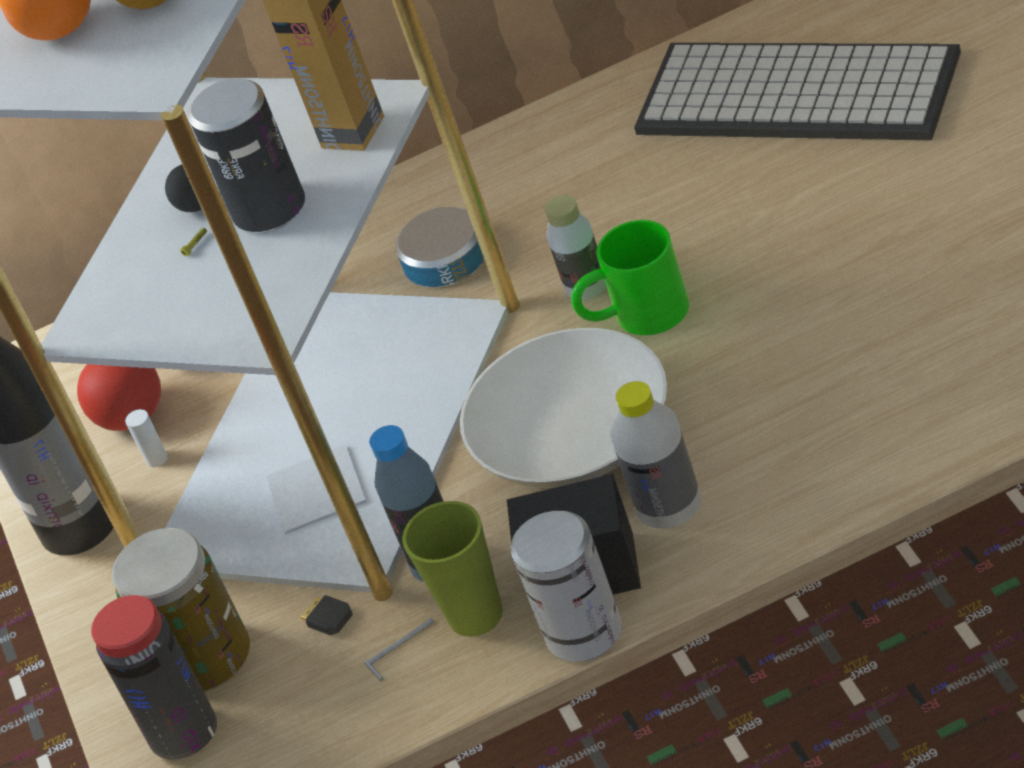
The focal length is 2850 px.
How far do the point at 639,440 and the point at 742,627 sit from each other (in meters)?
1.081

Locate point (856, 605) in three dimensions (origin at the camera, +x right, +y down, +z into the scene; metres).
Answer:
(0.410, 0.264, 3.393)

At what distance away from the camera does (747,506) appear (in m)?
2.436

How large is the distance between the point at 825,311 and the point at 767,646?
34.95 inches

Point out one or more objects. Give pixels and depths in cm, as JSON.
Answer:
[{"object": "bowl", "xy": [555, 405], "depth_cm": 257.8}, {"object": "jar", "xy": [186, 600], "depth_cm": 237.1}]

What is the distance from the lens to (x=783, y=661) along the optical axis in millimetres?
3362

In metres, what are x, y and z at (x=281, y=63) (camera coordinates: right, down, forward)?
(-0.234, -0.325, 2.890)

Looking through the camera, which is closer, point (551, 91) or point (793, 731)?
point (551, 91)

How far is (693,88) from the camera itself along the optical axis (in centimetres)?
282.9

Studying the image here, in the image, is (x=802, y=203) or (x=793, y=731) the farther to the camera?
(x=793, y=731)

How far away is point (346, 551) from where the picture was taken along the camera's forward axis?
251.0 cm

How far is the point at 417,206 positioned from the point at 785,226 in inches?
15.25

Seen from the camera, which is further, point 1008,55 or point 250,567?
point 1008,55

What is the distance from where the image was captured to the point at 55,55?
7.200 ft

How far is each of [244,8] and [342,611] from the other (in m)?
0.695

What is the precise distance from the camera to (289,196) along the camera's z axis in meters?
2.400

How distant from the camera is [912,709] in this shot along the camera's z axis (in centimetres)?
326.3

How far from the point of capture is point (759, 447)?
8.142ft
